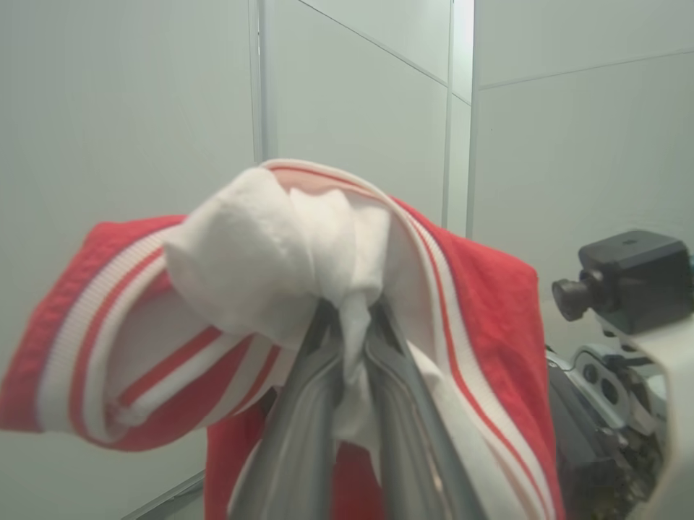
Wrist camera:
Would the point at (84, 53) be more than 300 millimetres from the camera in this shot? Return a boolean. True
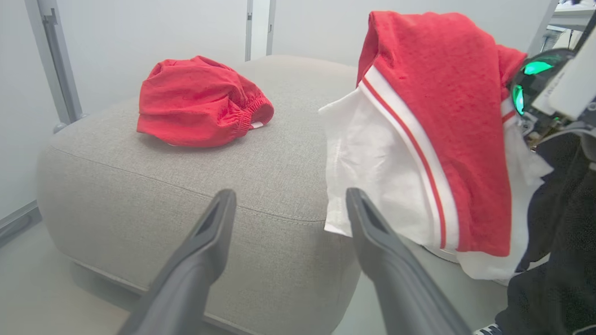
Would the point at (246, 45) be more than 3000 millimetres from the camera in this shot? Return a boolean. False
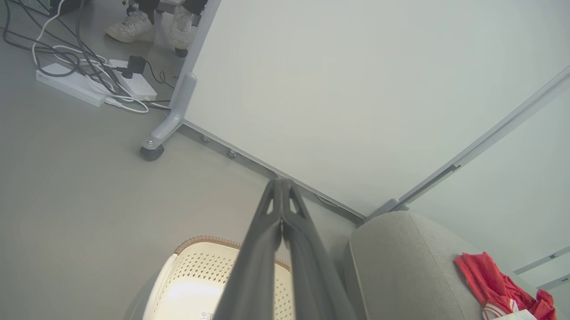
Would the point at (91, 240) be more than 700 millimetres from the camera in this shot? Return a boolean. False
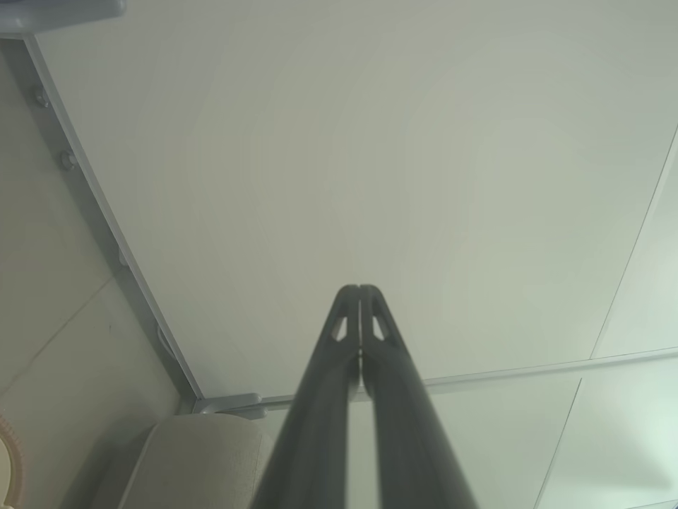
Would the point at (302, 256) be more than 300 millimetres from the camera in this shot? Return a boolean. True
